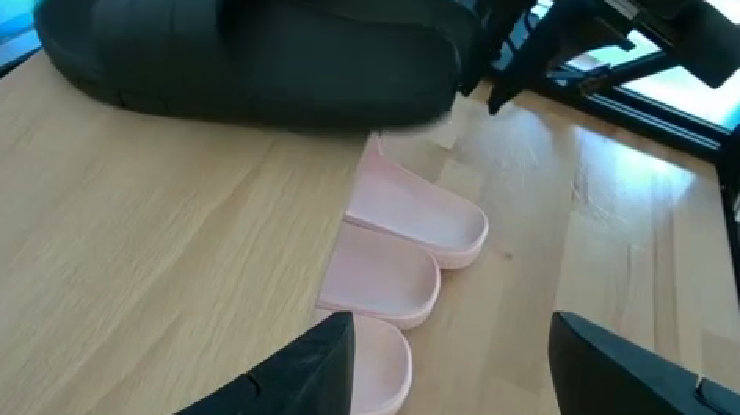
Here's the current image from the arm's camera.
[request] distance camera the pink slide at (383, 276)
Reply in plain English.
[reply] The range from the camera to the pink slide at (383, 276) is 0.404 m.
[request] Shift the hand to face the black slide at (174, 39): how much over and up or down? Reply in plain English.
[reply] The planar move that aligns the end effector with the black slide at (174, 39) is 0.125 m left and 0.068 m up.
[request] How much more forward travel do the fingers need to be level with the black slide at (174, 39)? Reply in plain English.
[reply] To be level with the black slide at (174, 39), the gripper must still advance 0.189 m.
[request] Is the neighbour slide at (383, 354) inside 0.1 m of the manipulator's finger tips? (yes/no)
[reply] no
[request] distance left right from fingers to the pink slide at (383, 276)? Reply in plain English.
[reply] In the left-right direction, the pink slide at (383, 276) is displaced from the claw by 0.019 m left.
